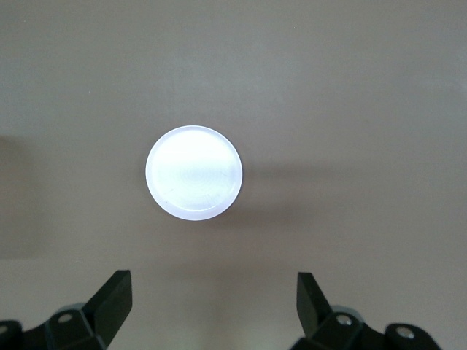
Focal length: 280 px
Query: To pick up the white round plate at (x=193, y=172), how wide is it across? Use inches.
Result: 7.4in.
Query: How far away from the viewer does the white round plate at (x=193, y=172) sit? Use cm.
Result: 55.3cm.
